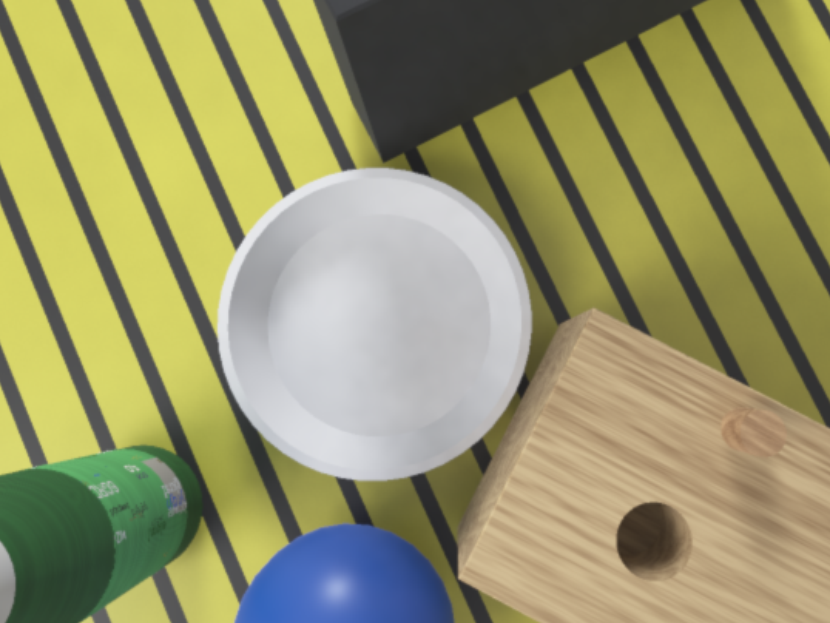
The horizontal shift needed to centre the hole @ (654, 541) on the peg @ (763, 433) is 3.8 cm.
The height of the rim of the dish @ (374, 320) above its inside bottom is 1.5 cm.
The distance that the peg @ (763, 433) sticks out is 1.3 cm.
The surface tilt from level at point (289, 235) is 55°.
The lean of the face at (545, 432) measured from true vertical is 89°.
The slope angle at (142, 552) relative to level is 90°.
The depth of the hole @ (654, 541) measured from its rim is 2.9 cm.
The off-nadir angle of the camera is 6°.
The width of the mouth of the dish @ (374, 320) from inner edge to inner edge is 9.9 cm.
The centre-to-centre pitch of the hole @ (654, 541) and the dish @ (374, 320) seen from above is 10.1 cm.
